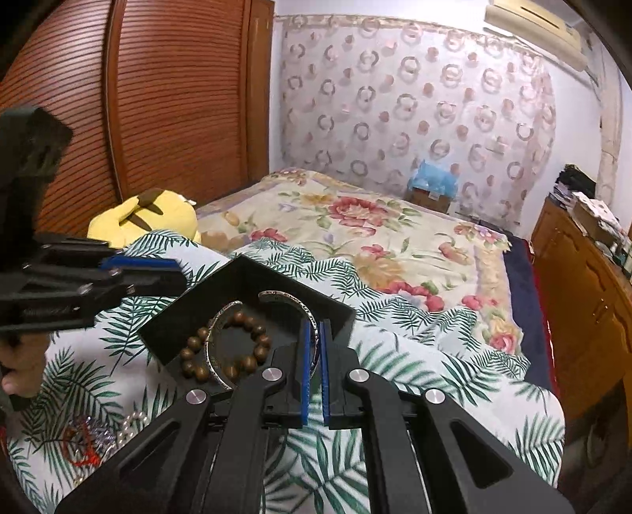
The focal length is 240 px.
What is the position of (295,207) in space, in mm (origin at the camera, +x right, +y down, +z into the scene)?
(-86, -267, 1073)

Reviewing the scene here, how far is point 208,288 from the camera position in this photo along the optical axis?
0.21 meters

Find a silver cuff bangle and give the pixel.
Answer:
[218,325]

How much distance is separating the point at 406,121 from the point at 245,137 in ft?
3.98

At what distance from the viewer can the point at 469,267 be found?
31.48 inches

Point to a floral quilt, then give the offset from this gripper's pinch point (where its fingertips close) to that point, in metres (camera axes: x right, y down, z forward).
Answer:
(375, 237), offset (0.237, -0.152, 0.796)

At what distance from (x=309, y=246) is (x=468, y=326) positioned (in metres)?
0.56

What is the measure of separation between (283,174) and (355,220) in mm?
559

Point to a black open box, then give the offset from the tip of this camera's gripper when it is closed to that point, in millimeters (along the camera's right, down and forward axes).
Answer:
[252, 276], offset (-61, -27, 101)

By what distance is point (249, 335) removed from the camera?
8.82 inches

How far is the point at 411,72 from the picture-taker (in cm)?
127.3

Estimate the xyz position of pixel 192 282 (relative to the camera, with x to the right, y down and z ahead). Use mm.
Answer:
(-153, 20, 278)

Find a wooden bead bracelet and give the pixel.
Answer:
(236, 348)

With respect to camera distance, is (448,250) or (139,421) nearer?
(139,421)

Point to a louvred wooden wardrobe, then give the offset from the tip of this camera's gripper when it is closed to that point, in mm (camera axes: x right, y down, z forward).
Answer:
(157, 99), offset (-594, -670, 479)

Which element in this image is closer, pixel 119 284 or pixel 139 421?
pixel 119 284

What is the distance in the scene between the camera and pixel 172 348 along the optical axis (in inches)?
7.42

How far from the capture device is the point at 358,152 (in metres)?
1.83

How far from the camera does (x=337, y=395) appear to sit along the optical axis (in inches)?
2.86

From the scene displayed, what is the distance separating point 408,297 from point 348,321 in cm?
53.5

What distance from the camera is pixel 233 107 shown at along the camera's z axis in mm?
979

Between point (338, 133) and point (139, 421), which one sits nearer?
point (139, 421)

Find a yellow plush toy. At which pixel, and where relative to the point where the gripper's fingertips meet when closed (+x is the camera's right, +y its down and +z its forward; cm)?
(145,218), offset (-47.9, -17.4, 43.0)
